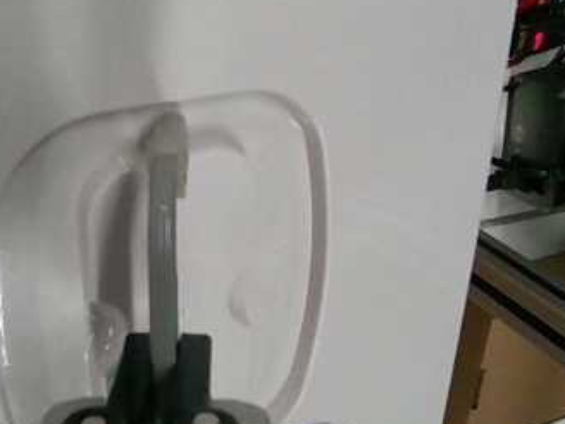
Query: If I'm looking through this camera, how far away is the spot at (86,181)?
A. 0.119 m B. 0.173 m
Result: B. 0.173 m
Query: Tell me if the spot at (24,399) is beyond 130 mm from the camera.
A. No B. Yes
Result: B. Yes
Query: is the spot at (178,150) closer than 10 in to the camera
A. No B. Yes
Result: B. Yes
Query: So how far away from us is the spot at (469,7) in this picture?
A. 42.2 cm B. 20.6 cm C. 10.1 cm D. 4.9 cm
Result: B. 20.6 cm
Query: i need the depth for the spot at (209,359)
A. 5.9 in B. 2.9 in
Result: A. 5.9 in
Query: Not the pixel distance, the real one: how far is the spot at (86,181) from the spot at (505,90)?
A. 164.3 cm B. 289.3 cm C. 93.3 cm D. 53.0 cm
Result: D. 53.0 cm
